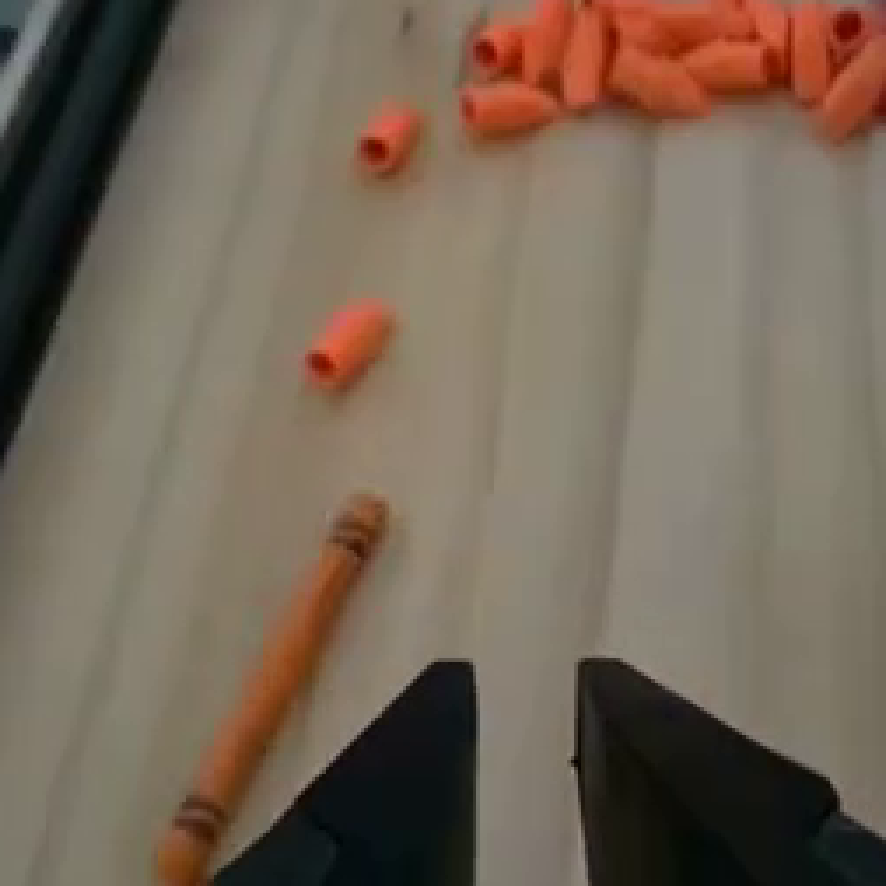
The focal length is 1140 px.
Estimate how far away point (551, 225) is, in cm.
26.0
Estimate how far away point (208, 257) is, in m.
0.262
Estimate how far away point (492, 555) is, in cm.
22.5
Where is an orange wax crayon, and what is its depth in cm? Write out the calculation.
Position in the image: (239, 747)
Opposite edges: (169, 885), (372, 493)
Size in the image = sqrt((372 - 169)^2 + (885 - 493)^2) = 441 px
True size ≈ 8.2 cm
Depth = focal length * true size / size in the image = 1140 * 8.2 / 441 = 21.2 cm
